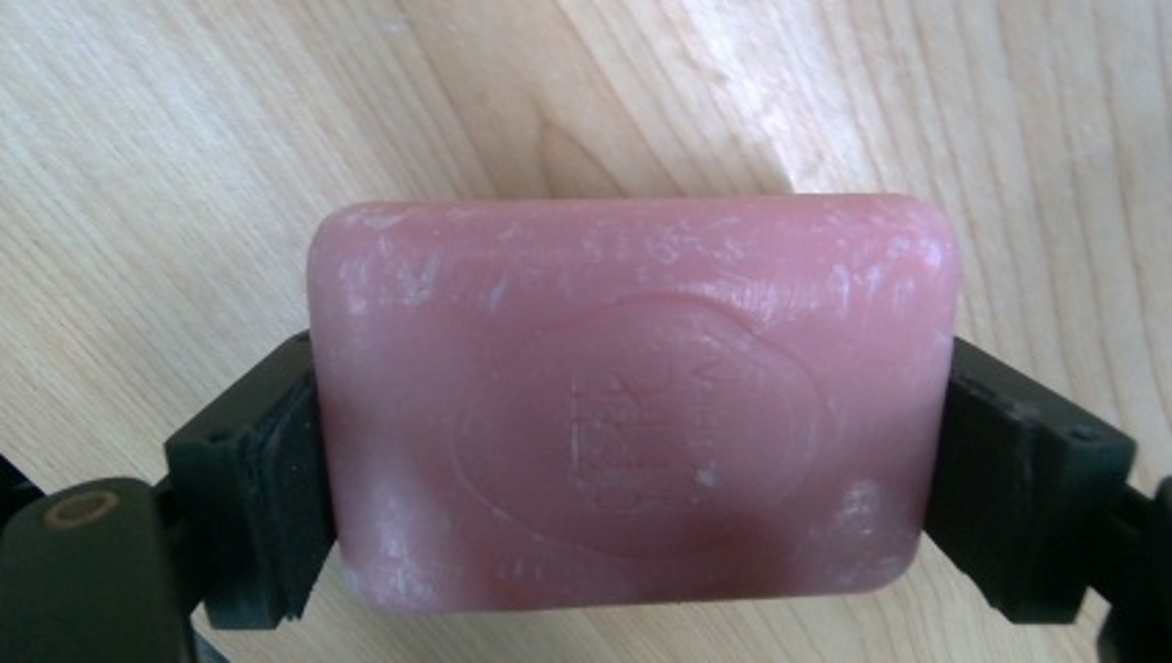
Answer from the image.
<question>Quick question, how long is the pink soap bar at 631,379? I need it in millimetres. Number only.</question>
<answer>72</answer>
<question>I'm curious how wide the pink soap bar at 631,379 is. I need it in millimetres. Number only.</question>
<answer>47</answer>
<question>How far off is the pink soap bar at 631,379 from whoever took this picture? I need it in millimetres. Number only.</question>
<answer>65</answer>
